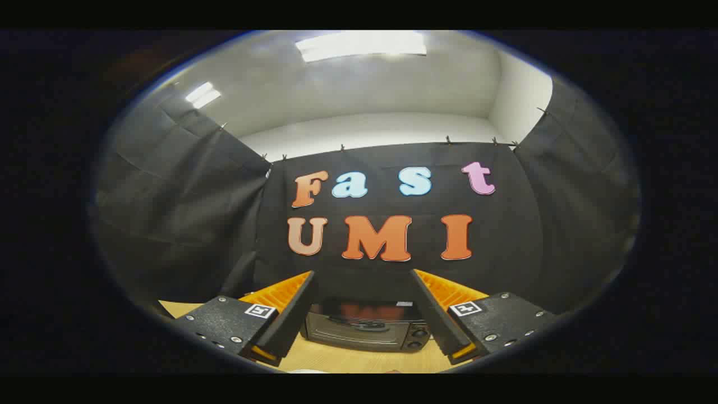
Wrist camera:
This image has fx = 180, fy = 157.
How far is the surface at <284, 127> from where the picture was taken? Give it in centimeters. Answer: 247.0cm
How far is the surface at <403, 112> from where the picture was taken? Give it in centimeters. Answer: 234.9cm
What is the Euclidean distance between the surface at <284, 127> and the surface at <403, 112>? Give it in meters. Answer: 1.912m
